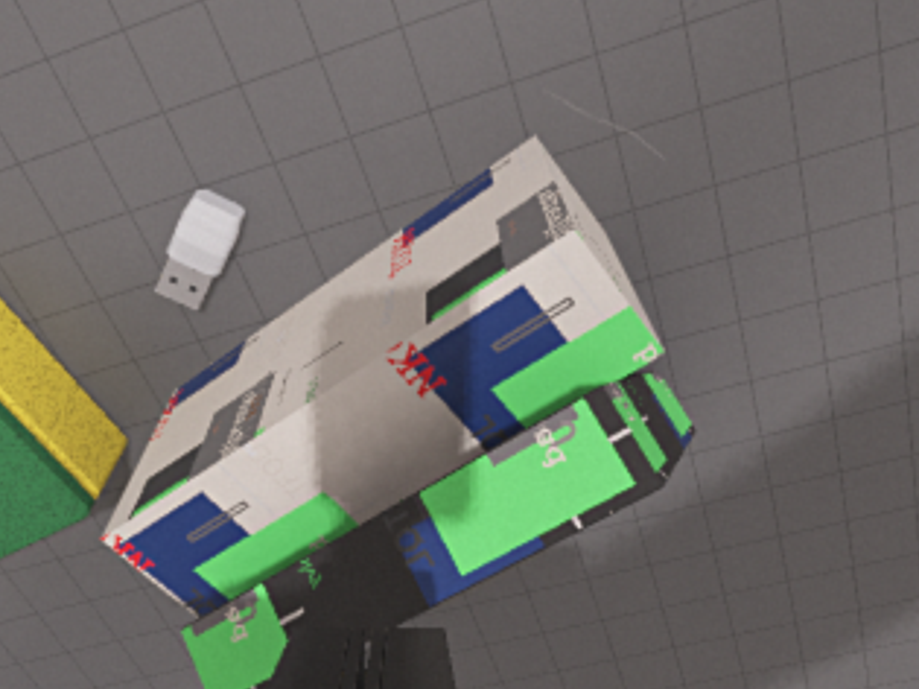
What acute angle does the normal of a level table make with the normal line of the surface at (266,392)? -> About 90 deg.
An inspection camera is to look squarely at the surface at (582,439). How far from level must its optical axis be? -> About 53 deg.
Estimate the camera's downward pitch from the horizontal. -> About 59 deg.
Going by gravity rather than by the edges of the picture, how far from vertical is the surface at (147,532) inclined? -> About 89 deg.
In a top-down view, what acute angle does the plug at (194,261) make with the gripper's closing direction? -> About 61 deg.
